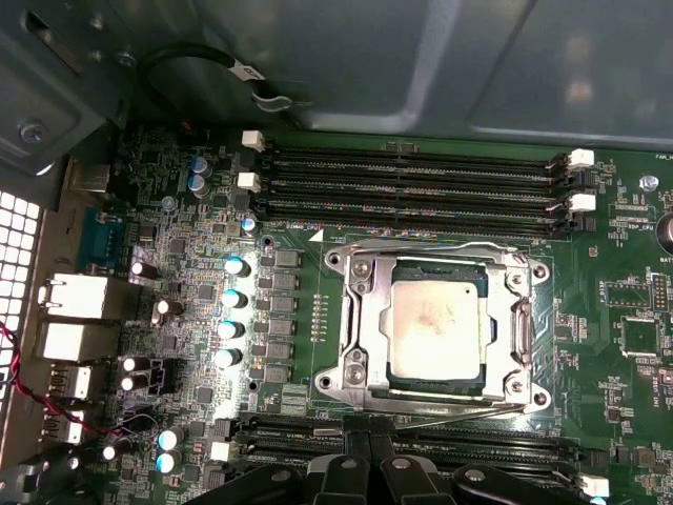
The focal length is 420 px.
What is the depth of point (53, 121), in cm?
14.0
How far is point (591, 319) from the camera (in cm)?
18.7
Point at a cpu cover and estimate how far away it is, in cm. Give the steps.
Position in the image: (519, 328)
Endpoints: (341, 326), (531, 330)
Apparent span = sqrt((531 - 341)**2 + (330 - 326)**2) = 190 px
Actual span ~ 8.3 cm
Depth = focal length * actual span / apparent span = 420 * 8.3 / 190 = 18.3 cm
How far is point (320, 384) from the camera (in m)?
0.18
